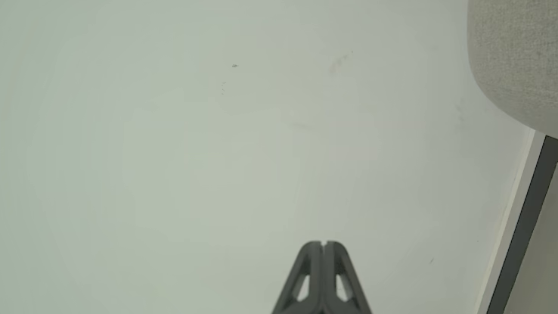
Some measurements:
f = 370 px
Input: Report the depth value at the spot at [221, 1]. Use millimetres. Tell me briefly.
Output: Measured from the camera, the spot at [221, 1] is 616mm away.
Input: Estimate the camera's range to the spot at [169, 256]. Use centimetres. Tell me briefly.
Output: The spot at [169, 256] appears at a camera distance of 72.6cm.
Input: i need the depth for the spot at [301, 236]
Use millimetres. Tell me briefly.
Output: The spot at [301, 236] sits 697mm from the camera.
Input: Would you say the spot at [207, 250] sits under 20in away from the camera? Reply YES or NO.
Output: NO
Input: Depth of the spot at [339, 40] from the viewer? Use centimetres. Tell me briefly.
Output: From the lens, the spot at [339, 40] is about 61.6cm away.
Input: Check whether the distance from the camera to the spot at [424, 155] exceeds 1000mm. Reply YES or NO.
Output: NO
